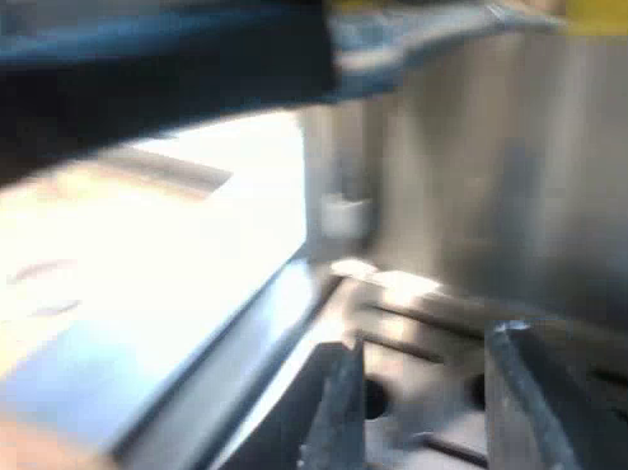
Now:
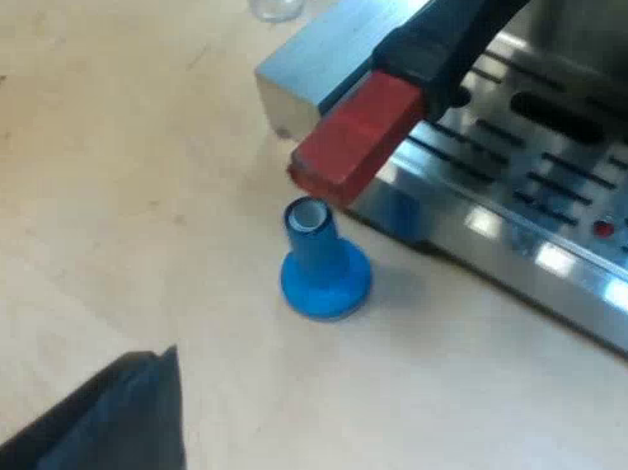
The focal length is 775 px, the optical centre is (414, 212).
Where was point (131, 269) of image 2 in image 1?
out of view
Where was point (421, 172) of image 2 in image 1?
out of view
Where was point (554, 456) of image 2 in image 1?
out of view
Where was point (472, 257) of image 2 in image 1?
out of view
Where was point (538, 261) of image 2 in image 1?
out of view
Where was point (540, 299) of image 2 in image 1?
out of view
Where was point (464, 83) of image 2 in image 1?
[369, 375]
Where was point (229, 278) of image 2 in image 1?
out of view
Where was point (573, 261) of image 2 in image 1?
out of view
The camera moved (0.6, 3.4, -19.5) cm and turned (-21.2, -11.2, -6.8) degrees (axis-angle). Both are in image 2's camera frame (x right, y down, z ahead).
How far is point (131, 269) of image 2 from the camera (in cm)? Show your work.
Match in image 1: out of view, so can't triangulate
Depth ~ 44.7 cm
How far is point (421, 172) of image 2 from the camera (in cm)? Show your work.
Match in image 1: out of view, so can't triangulate
Depth ~ 41.0 cm
